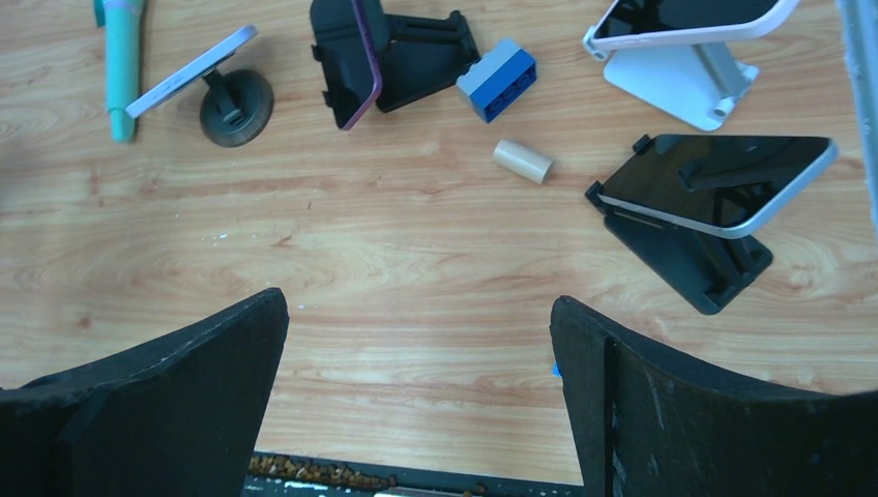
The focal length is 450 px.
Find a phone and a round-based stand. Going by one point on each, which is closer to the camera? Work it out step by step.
Phone: pixel (711, 183), depth ≈ 26.1 cm
Round-based stand: pixel (239, 98), depth ≈ 48.8 cm
Comparison: 26.1 < 48.8
Answer: phone
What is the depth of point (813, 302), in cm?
33.4
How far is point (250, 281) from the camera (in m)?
0.457
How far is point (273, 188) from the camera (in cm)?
47.2
